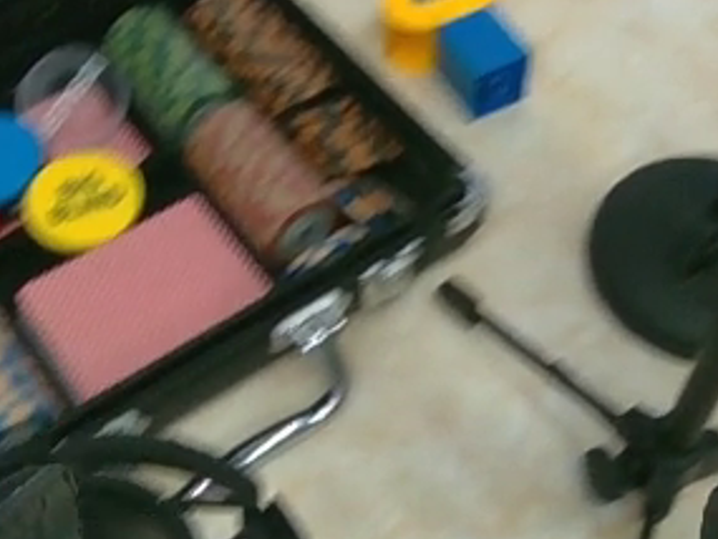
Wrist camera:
The distance from the camera to point [631, 207] is 0.496 m.
Along the camera's viewing axis, point [137, 6] is 0.543 m out.
The distance from the camera to point [46, 265] is 0.476 m.
The distance between the camera and point [182, 18] comes out to 0.540 m.
The depth at point [479, 293] is 0.488 m.
